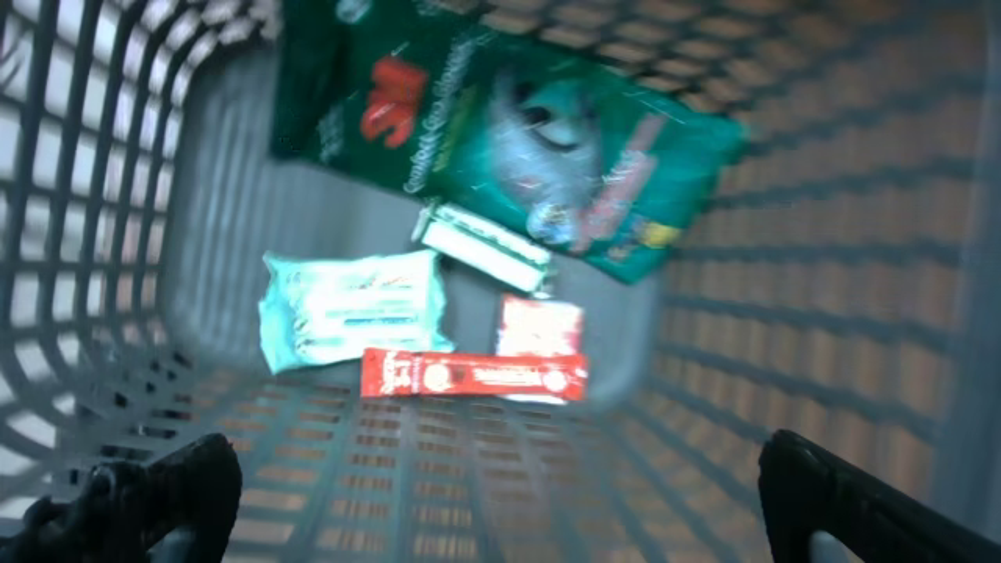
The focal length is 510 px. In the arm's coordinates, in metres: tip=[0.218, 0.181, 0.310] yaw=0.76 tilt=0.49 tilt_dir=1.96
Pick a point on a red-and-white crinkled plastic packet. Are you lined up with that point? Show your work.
Red-and-white crinkled plastic packet: at (401, 372)
Going straight down, the gripper lands at: (428, 330)
Offset right in the picture ≈ -0.018 m
Offset up in the picture ≈ -0.029 m
Picture right, in the arm's axes = (cos(yaw), sin(yaw)) = (cos(0.76), sin(0.76)) = (0.725, 0.689)
Picture up, in the arm's axes = (-sin(yaw), cos(yaw)) = (-0.689, 0.725)
Move = offset right * picture right + offset up * picture up = -0.018 * (0.725, 0.689) + (-0.029) * (-0.689, 0.725) = (0.007, -0.033) m
Target = tip + move = (0.218, 0.181) + (0.007, -0.033) = (0.225, 0.148) m
Length of the move = sqrt(0.007^2 + (-0.033)^2) = 0.034 m
Lined up (within 0.02 m)? 0.034 >= 0.02, so no
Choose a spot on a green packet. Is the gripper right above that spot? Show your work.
Green packet: at (457, 111)
Going straight down, the gripper lands at: (428, 330)
Offset right in the picture ≈ 0.017 m
Offset up in the picture ≈ 0.150 m
Picture right, in the arm's axes = (cos(yaw), sin(yaw)) = (cos(0.76), sin(0.76)) = (0.725, 0.689)
Picture up, in the arm's axes = (-sin(yaw), cos(yaw)) = (-0.689, 0.725)
Move = offset right * picture right + offset up * picture up = 0.017 * (0.725, 0.689) + 0.150 * (-0.689, 0.725) = (-0.091, 0.120) m
Target = tip + move = (0.218, 0.181) + (-0.091, 0.120) = (0.127, 0.301) m
Length of the move = sqrt((-0.091)^2 + 0.120^2) = 0.151 m
Lined up (within 0.02 m)? 0.151 >= 0.02, so no
